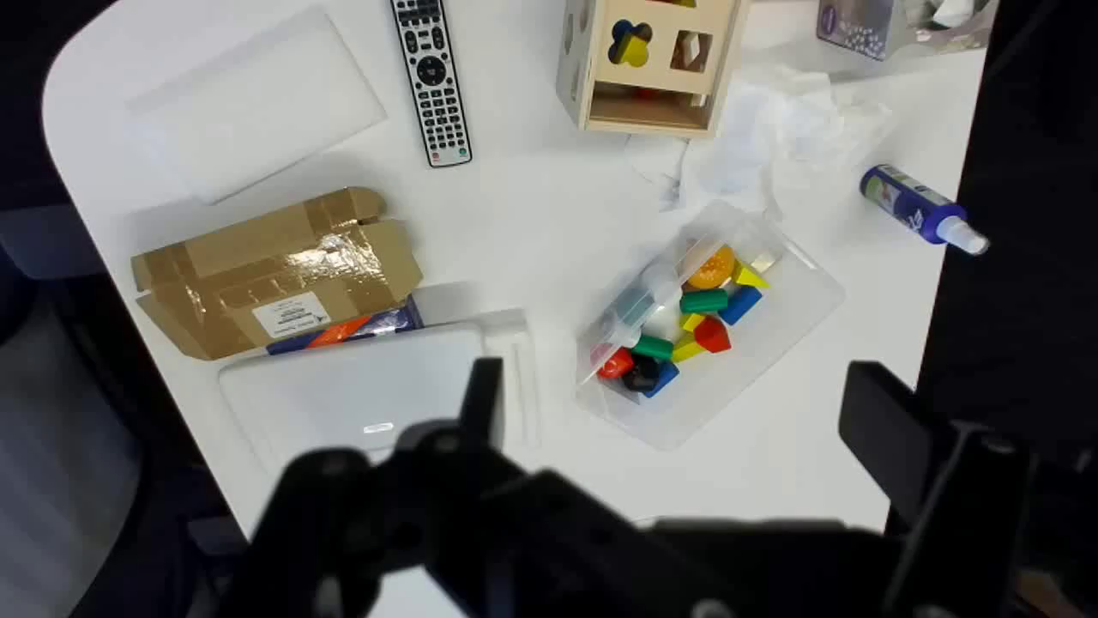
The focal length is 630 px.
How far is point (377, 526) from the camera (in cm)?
11.0
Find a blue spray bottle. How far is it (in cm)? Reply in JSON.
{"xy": [905, 198], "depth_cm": 75.8}
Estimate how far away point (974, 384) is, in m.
2.40
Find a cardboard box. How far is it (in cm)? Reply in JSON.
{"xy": [310, 267], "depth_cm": 71.6}
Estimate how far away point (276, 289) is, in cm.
72.6
